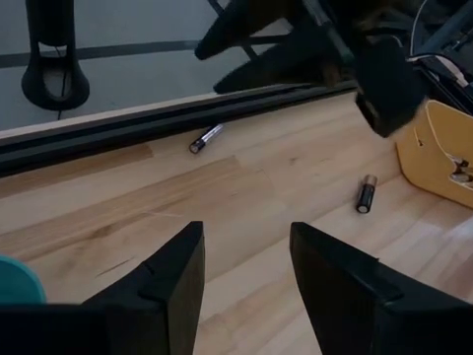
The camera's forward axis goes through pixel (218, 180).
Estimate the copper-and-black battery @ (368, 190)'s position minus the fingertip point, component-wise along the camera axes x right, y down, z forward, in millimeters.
(150, -8, 230)

